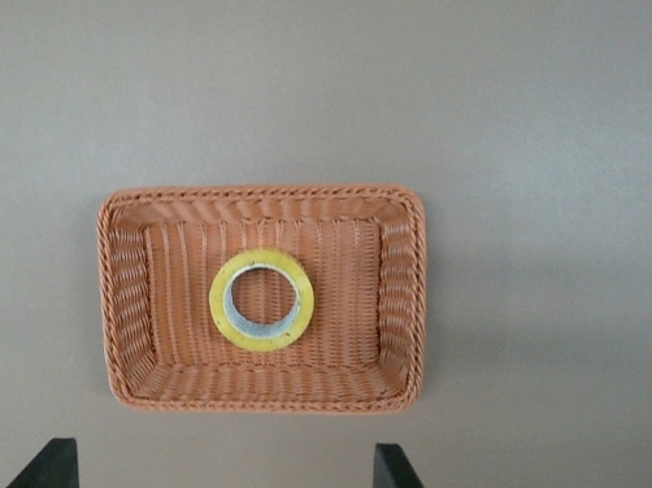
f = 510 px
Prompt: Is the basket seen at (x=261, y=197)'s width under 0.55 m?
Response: yep

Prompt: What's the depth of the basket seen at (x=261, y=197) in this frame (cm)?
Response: 53.0 cm

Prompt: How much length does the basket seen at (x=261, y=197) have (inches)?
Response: 13.6 in

